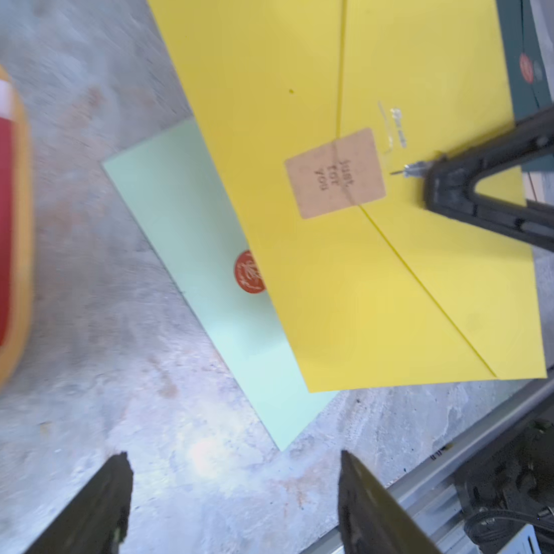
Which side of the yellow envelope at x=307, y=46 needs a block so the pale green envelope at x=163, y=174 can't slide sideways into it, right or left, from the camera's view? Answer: Left.
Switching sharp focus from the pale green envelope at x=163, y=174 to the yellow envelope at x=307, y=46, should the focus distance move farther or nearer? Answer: Nearer.
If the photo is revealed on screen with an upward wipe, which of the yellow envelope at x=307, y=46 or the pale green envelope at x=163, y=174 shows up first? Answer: The pale green envelope.
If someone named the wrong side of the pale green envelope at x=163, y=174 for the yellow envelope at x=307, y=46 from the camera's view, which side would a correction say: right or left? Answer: Right.
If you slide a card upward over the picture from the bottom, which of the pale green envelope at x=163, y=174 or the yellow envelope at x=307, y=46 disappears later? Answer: The yellow envelope.
